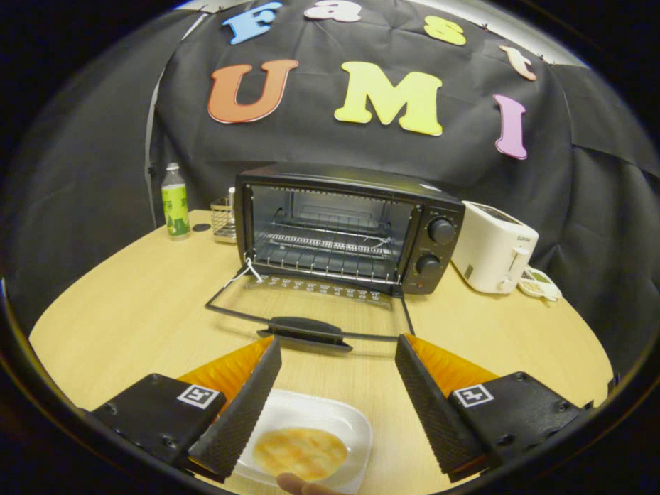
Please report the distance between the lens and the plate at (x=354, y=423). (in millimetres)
I'd say 160 mm.
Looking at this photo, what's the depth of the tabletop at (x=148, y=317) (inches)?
It's about 10.2 in away.
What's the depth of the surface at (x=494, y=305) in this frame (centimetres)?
About 35.0 cm.
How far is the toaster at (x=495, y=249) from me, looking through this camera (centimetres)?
Looks like 34.5 cm.
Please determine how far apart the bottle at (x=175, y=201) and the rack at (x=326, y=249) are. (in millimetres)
Best guess: 372 mm.
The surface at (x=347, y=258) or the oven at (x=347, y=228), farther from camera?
That would be the oven at (x=347, y=228).
